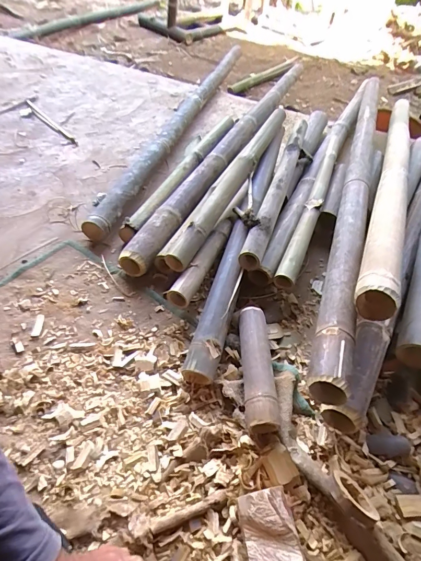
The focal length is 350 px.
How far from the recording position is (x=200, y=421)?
0.574m

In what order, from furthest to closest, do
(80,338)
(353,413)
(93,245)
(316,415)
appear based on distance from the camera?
(93,245)
(80,338)
(316,415)
(353,413)

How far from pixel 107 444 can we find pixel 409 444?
48.5 centimetres

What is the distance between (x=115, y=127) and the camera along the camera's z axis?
1189 millimetres

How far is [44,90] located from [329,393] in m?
1.328

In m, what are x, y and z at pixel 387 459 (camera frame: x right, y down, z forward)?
(0.281, 0.285, 0.562)

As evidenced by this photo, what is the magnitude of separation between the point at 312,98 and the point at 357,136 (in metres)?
1.079

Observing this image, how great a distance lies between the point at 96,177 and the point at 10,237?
11.75 inches

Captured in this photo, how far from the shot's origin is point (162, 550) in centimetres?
46.5

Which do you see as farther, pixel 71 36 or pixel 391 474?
pixel 71 36

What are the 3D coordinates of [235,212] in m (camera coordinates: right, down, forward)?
(0.059, -0.161, 0.841)

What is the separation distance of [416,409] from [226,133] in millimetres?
898

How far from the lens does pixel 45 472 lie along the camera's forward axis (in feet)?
1.685

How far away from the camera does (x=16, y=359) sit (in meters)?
0.617

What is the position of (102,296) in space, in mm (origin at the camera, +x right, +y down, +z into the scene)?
(-221, 33, 725)

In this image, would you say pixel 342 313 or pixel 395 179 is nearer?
pixel 342 313

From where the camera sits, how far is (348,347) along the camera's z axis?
51.1 cm

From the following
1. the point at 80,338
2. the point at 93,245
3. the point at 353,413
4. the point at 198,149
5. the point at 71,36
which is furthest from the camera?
the point at 71,36

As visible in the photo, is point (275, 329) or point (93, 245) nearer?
point (275, 329)

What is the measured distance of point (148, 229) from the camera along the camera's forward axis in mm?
779

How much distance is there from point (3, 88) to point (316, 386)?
54.87 inches

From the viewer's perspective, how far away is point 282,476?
51.6 centimetres

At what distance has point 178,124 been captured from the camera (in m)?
1.143
